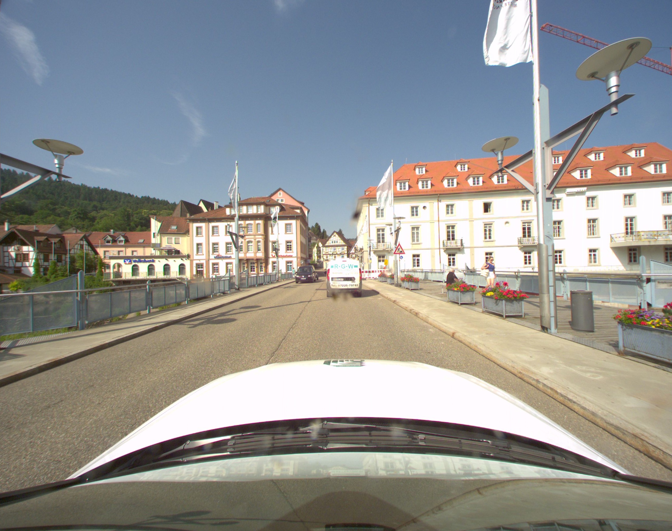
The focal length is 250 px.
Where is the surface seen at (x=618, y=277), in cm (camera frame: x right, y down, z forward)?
(819, 40, 742)

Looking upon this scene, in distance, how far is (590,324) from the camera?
16.2ft

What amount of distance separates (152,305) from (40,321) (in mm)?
2970

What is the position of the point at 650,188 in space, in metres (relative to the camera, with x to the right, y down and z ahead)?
(36.10, -8.69, 29.28)

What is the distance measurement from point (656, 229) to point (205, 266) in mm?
61569

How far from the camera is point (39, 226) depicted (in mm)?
54247

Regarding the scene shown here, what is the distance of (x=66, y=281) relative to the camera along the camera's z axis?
6136 millimetres

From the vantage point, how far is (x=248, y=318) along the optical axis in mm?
7539

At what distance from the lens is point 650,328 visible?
11.3ft

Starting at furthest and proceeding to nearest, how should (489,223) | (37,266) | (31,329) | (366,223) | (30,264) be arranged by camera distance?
(30,264) > (37,266) > (489,223) > (366,223) > (31,329)

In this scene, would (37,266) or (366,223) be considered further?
(37,266)

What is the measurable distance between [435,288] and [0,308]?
15.2 meters

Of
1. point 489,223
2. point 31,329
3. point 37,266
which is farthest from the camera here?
point 37,266

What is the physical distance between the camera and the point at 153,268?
4328cm

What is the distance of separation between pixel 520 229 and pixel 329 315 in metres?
33.1

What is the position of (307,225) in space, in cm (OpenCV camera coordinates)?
(-694, -792, 5295)

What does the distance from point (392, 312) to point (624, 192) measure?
39754mm

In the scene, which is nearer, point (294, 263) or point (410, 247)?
point (410, 247)

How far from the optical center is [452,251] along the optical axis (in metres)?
32.3

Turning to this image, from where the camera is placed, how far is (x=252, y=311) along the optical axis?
29.2 feet

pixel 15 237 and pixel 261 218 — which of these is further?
pixel 15 237

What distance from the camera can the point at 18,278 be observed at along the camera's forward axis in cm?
4371

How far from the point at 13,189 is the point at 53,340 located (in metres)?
3.15
